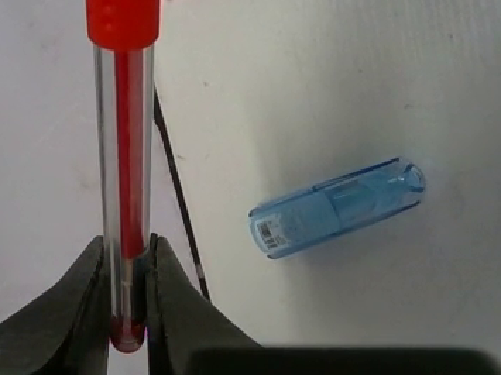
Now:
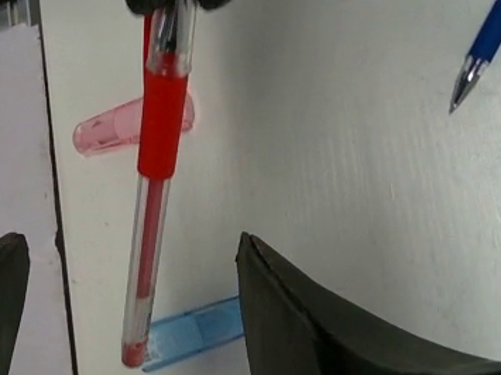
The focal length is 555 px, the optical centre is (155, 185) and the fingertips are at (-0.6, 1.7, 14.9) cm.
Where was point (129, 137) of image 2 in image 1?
out of view
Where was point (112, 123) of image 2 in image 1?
out of view
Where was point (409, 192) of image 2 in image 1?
out of view
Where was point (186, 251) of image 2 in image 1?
[308, 108]
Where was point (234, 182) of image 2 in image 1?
[367, 4]
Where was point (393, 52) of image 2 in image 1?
out of view
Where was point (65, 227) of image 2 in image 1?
[160, 94]
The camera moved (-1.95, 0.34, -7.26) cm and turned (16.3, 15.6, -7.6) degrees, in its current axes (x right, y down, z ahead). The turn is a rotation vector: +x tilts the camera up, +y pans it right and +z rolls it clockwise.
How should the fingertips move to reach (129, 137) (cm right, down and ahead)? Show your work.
In image 1: out of view, so can't triangulate
Depth by eye ≈ 33.6 cm
Right of the camera = (x - centre x) · depth / focal length = (129 - 155) · 33.6 / 555 = -1.6 cm
Down from the camera = (y - centre y) · depth / focal length = (137 - 185) · 33.6 / 555 = -2.9 cm
From the fingertips = (right, down, depth) - fingertips = (-1.6, -2.9, 33.6) - (-0.6, 1.7, 14.9) = (-1.0, -4.6, 18.7) cm
Is that point where the fingertips would close? no
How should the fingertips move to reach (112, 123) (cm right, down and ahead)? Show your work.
In image 1: out of view, so can't triangulate
Depth by eye ≈ 34.1 cm
Right of the camera = (x - centre x) · depth / focal length = (112 - 155) · 34.1 / 555 = -2.6 cm
Down from the camera = (y - centre y) · depth / focal length = (123 - 185) · 34.1 / 555 = -3.8 cm
From the fingertips = (right, down, depth) - fingertips = (-2.6, -3.8, 34.1) - (-0.6, 1.7, 14.9) = (-2.0, -5.5, 19.2) cm
Is that point where the fingertips would close? no
